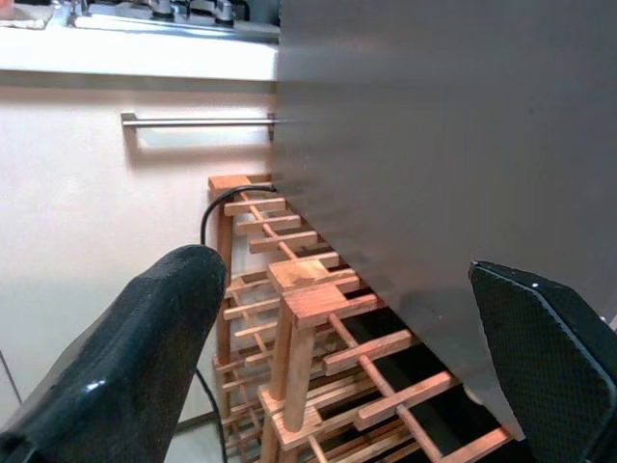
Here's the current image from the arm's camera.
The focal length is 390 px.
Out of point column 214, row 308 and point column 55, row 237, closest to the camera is point column 214, row 308.
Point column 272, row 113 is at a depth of 500 mm.
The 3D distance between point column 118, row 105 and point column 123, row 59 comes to 49 mm.
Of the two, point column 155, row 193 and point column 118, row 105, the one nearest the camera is point column 118, row 105.
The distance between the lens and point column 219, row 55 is 437 mm.
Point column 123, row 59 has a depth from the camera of 397 mm.
